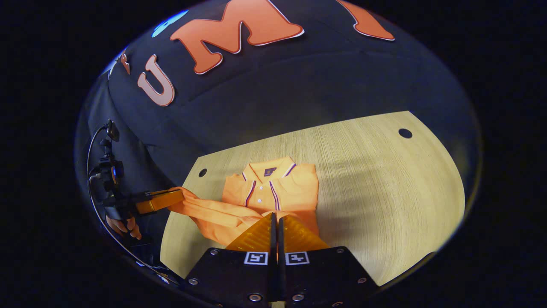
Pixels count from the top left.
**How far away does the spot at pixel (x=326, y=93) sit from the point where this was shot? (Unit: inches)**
13.8

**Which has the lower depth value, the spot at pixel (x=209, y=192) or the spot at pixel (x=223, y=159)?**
spot at pixel (x=209, y=192)

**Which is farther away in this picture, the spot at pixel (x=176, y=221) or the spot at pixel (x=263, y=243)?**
spot at pixel (x=176, y=221)

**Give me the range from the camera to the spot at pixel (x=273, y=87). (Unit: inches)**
13.8

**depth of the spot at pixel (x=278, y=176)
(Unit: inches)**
14.5

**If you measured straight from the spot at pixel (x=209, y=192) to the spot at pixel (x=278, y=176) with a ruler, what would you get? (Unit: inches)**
10.2

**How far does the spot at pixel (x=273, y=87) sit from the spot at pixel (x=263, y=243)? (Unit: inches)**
16.0

